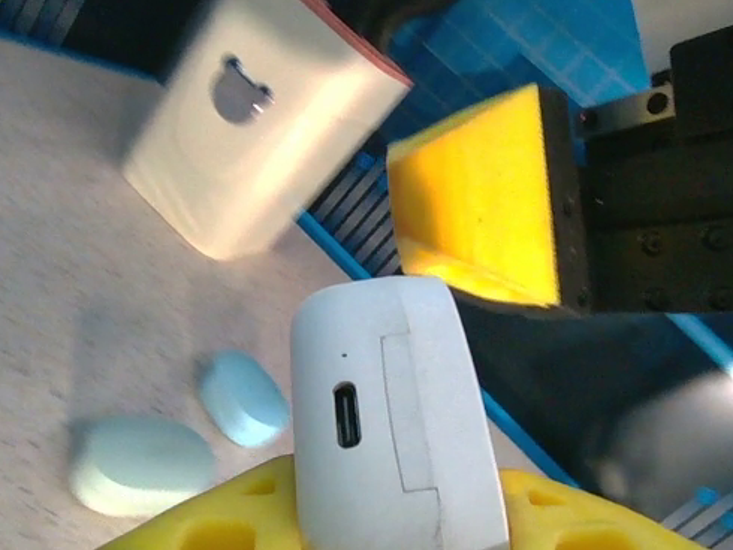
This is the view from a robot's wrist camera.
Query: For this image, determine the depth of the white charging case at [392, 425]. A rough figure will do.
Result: Approximately 3 in
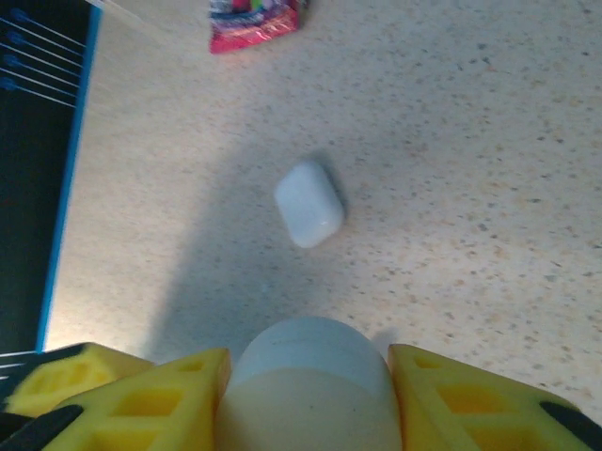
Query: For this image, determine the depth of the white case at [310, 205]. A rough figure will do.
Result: Approximately 10 in
